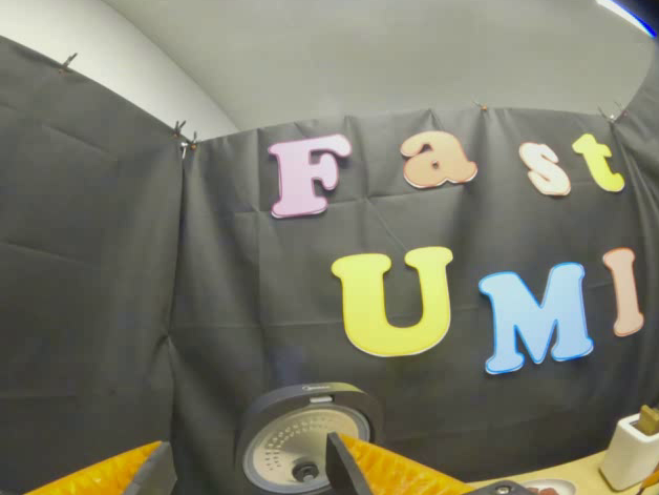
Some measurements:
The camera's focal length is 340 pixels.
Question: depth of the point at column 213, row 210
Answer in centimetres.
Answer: approximately 119.7 cm

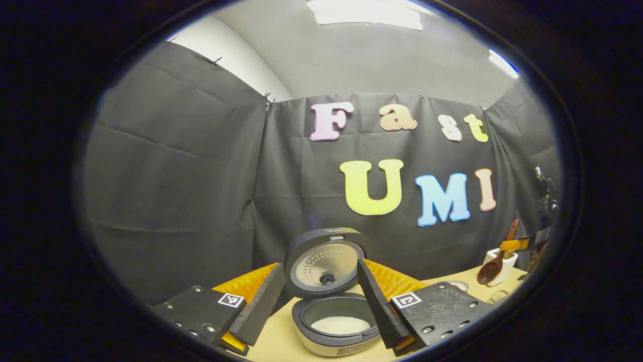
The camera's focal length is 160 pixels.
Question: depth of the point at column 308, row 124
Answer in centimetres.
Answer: approximately 107.5 cm

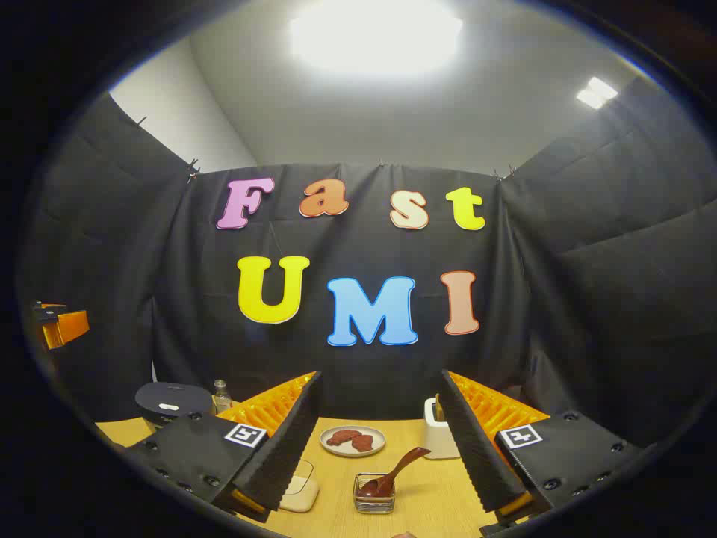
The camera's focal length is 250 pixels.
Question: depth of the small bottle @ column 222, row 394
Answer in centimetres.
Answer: approximately 59.8 cm

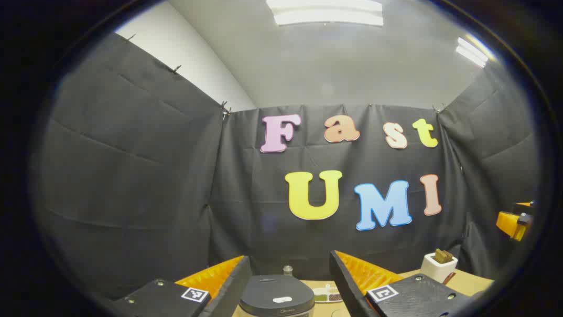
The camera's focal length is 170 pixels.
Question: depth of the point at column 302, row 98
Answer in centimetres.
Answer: approximately 312.7 cm

